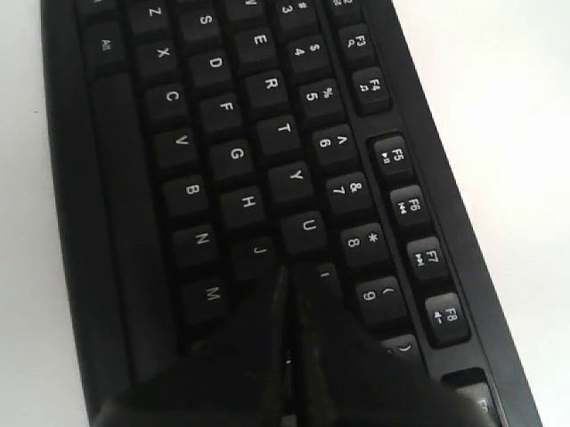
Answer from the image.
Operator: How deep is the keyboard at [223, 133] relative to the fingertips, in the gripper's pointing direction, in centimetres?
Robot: 6.1
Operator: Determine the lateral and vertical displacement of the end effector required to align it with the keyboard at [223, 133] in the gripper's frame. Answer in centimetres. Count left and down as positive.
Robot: 2.3, -3.8
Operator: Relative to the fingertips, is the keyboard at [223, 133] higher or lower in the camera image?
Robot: higher
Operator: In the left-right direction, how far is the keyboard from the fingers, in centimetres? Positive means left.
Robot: 2.3
